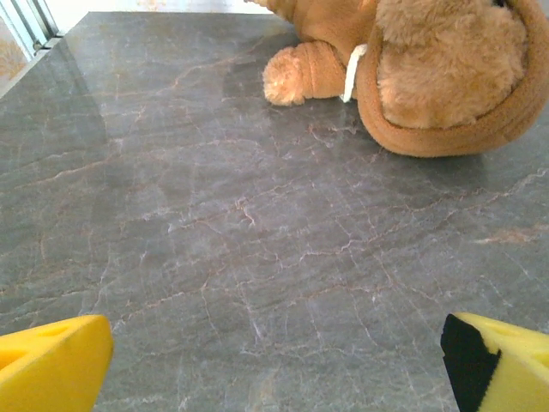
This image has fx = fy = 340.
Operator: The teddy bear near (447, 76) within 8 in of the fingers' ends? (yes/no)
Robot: yes
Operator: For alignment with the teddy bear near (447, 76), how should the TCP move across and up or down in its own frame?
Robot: 3.7 in to the right / 2.2 in up
